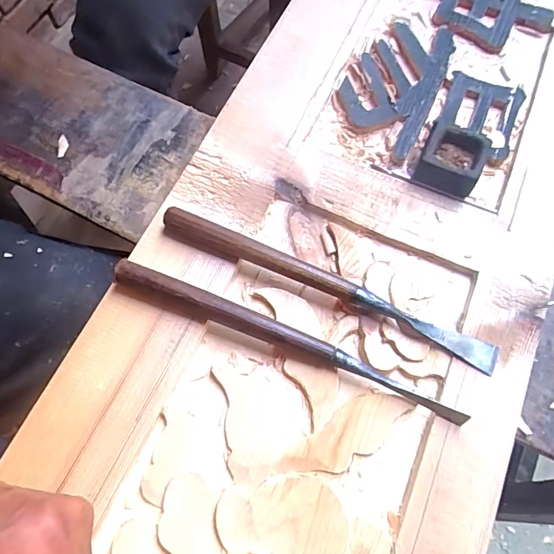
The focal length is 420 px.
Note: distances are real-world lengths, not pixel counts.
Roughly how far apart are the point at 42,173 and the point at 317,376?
31.4cm

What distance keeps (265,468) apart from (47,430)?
5.67 inches

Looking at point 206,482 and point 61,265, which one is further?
point 61,265

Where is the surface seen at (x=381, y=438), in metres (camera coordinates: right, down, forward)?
(0.070, 0.108, 0.284)

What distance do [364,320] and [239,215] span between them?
0.12 m

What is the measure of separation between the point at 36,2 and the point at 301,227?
4.136ft

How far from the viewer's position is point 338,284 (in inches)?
11.77

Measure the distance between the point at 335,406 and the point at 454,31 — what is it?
14.68 inches

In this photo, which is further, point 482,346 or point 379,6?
point 379,6

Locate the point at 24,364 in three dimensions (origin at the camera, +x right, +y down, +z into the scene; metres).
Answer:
(-0.208, 0.072, 0.347)

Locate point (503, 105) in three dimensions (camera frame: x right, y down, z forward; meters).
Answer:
(0.204, -0.155, 0.380)

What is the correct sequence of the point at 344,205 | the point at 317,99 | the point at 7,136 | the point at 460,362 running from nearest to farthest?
the point at 460,362 → the point at 344,205 → the point at 317,99 → the point at 7,136

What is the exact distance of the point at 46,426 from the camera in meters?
0.28

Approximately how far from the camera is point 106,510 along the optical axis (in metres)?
0.26

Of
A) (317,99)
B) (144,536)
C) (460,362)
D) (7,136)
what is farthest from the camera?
(7,136)

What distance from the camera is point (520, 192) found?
342 millimetres

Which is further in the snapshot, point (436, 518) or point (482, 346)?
point (482, 346)

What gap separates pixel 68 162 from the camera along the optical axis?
39.8cm

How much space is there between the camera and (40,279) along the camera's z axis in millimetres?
345

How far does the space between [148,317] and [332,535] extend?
0.610 ft

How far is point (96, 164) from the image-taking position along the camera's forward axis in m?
0.40

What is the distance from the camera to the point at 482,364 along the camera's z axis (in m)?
0.29

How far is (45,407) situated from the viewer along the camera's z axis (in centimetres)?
28.0
